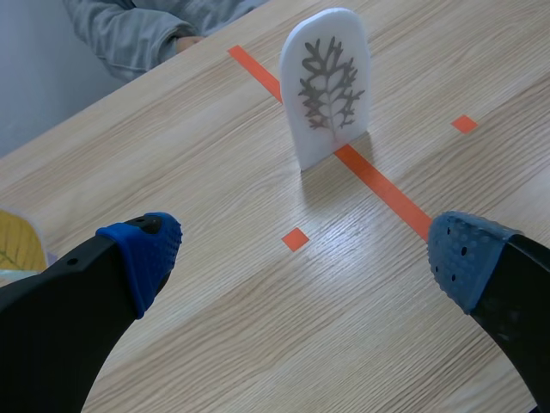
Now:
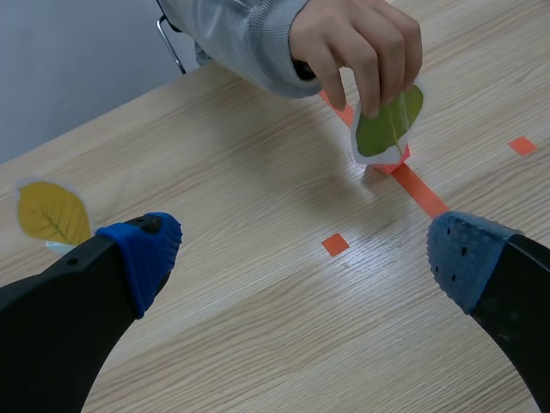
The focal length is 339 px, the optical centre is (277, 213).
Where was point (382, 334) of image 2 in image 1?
[348, 322]
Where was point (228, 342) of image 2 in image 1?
[196, 350]
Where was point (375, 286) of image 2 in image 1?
[337, 276]
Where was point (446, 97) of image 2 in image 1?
[390, 83]
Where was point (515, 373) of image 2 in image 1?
[473, 343]
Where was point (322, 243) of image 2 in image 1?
[282, 239]
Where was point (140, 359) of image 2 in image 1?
[108, 379]
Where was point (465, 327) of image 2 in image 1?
[425, 305]
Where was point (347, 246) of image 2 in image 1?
[307, 239]
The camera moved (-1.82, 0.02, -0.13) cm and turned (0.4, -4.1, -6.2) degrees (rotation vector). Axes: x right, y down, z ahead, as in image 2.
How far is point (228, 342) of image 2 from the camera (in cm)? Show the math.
Match in image 1: (196, 350)
Lens distortion: small
Corrected for the turn = (196, 350) rotated by (-0.4, 4.1, 6.2) degrees = (207, 342)
Parallax in x = 207 - 228 = -21 px
Pixels from centre = 207 - 277 = -70 px
Depth = (focal length · move right - pixels from centre · move ahead) / parallax = (339 · (-1.82) - (-70) · (-0.13)) / (-21) = (-616.98 - 9.1) / (-21) = -626.08 / (-21) = 29.8 cm
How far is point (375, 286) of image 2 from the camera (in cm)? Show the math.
Match in image 1: (337, 276)
Lens distortion: small
Corrected for the turn = (337, 276) rotated by (-0.4, 4.1, 6.2) degrees = (355, 287)
Parallax in x = 355 - 375 = -20 px
Pixels from centre = 355 - 277 = 78 px
Depth = (focal length · move right - pixels from centre · move ahead) / parallax = (339 · (-1.82) - 78 · (-0.13)) / (-20) = (-616.98 - (-10.14)) / (-20) = -606.84 / (-20) = 30.3 cm
